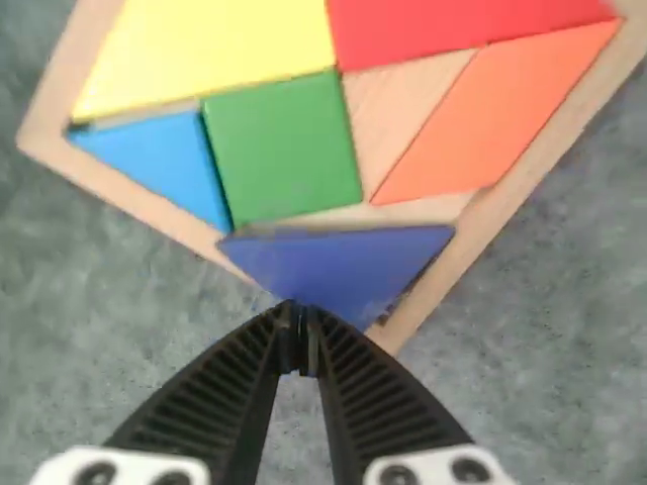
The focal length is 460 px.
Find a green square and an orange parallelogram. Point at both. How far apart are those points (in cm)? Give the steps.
Green square: pixel (281, 138), depth ≈ 12.4 cm
Orange parallelogram: pixel (516, 83), depth ≈ 11.9 cm
Difference across the image ≈ 6.2 cm
Depth difference = 12.4 - 11.9 = 0.5 cm
Distance = √(difference across the image² + depth difference²) = √(6.2² + 0.5²) = 6.2 cm
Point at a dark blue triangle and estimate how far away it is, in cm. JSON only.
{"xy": [351, 273], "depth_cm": 13.5}
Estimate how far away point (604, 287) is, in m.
0.148
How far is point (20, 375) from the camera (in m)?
0.156
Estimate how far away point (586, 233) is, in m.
0.142
